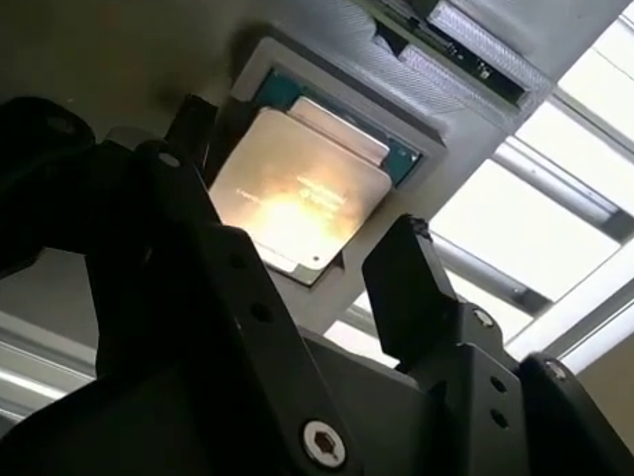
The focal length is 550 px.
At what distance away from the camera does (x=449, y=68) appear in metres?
0.118

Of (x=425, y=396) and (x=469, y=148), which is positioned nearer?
(x=425, y=396)

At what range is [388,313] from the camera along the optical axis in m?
0.143

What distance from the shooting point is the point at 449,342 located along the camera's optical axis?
11.5 cm

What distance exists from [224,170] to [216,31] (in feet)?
0.117

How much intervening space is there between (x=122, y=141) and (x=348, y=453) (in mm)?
79

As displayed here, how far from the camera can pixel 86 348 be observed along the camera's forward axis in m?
0.199

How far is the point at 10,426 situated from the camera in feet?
0.199

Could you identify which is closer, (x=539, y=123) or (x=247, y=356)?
(x=247, y=356)

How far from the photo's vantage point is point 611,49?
15.3 cm

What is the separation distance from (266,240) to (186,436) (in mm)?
92

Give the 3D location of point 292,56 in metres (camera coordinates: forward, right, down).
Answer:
(0.129, -0.006, -0.044)

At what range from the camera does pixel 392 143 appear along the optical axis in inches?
5.67

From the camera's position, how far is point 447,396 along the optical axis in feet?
0.305

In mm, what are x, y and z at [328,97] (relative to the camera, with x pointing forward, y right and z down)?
(136, 3, -35)

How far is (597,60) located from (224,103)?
104mm

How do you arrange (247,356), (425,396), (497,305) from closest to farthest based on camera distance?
(247,356) → (425,396) → (497,305)

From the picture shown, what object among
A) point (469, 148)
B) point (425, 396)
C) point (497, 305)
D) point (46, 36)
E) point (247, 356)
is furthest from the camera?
point (497, 305)

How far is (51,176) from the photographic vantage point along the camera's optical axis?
3.68 inches

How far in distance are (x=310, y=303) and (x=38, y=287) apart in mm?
92

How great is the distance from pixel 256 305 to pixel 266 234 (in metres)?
0.075

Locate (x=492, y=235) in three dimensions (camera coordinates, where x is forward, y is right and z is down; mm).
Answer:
(187, 58, -1)
